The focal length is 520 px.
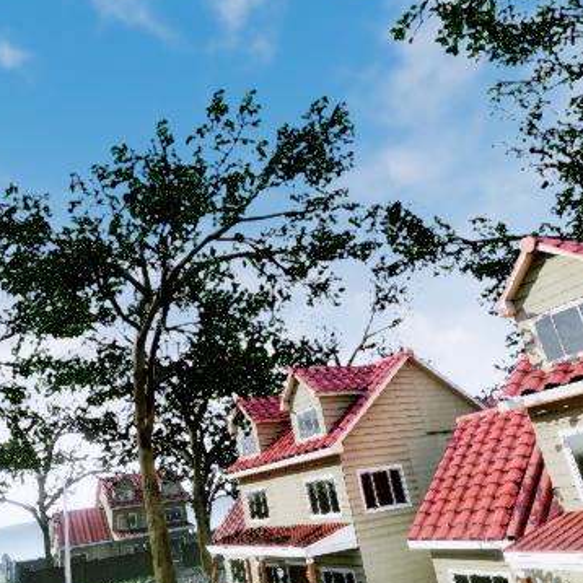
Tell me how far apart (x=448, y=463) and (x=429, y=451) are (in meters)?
2.80

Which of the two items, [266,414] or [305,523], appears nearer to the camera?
[305,523]

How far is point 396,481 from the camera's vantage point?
60.7 feet

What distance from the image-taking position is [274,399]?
2439cm

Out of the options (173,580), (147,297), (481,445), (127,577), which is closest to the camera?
(481,445)

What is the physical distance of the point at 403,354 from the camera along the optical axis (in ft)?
68.4

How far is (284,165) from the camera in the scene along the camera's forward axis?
33.9 m

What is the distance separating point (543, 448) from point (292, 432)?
11.5 m

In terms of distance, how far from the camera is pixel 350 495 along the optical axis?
17265mm

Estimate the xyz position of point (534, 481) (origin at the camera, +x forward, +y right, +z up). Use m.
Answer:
(13.79, 5.93, -4.82)

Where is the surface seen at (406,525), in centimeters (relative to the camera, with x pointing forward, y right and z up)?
(1793, 373, -799)

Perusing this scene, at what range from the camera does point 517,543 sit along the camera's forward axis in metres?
10.5

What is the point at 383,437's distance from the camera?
18932mm

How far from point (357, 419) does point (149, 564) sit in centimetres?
3754

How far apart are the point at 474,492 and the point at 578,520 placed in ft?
14.7

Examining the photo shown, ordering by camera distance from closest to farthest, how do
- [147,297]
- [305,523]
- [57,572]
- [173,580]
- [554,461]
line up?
[554,461] → [305,523] → [173,580] → [147,297] → [57,572]

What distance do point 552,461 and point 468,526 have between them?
3.68 metres

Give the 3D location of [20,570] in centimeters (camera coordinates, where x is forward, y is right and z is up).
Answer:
(4864, -2794, -2892)

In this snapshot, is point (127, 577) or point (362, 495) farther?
point (127, 577)

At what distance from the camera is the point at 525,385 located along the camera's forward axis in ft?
39.4

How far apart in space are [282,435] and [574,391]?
13470 mm

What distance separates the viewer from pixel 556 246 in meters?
11.8

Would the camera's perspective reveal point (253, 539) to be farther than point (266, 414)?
No
